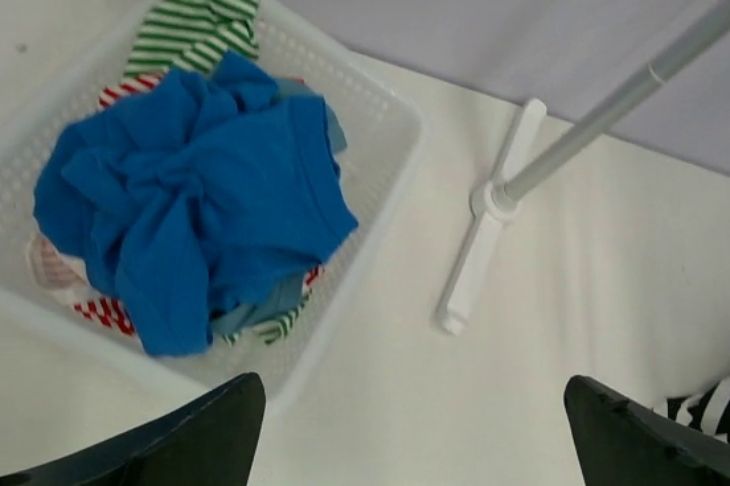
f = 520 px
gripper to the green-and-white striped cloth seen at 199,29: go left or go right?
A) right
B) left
B) left

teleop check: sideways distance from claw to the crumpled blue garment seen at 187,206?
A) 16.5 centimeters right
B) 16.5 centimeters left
B) 16.5 centimeters left

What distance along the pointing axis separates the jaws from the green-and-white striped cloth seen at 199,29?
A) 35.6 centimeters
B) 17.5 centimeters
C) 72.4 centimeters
A) 35.6 centimeters

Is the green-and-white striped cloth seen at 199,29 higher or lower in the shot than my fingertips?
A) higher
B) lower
A) higher

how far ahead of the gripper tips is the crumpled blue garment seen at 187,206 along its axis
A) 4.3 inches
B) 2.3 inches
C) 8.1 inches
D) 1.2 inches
C) 8.1 inches

